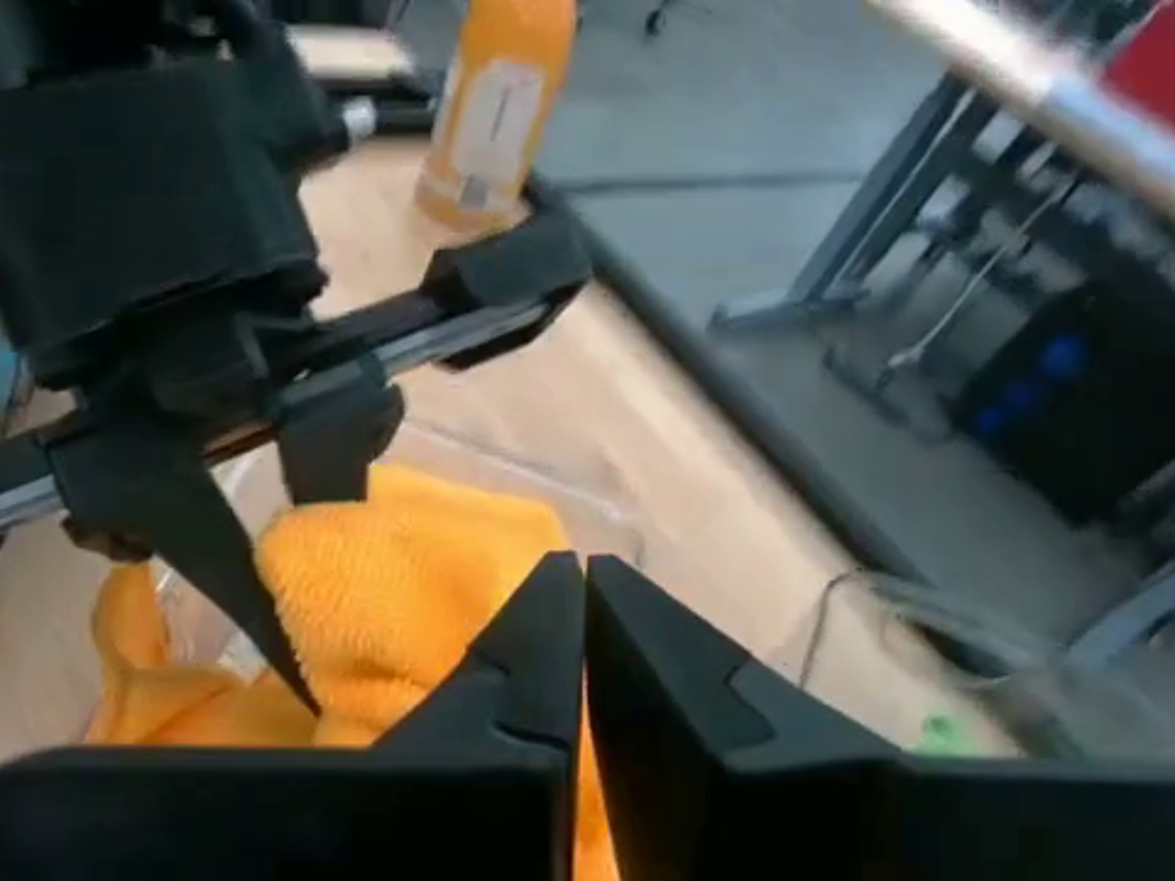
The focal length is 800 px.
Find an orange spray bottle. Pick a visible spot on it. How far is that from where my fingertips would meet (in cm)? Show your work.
Where the fingertips would meet: at (592, 580), depth ≈ 10.9 cm
Orange spray bottle: at (495, 57), depth ≈ 52.0 cm
Forward = object depth − fingertip depth = 52.0 − 10.9 = 41.1 cm
Right of the fingertips ≈ -2.3 cm
Down from the fingertips ≈ -27.4 cm
Total distance = √(forward² + right² + down²) = √(41.1² + (-2.3)² + (-27.4)²) = 49.4 cm
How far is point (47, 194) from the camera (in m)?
0.136
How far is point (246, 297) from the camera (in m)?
0.162
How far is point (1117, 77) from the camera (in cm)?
185.1
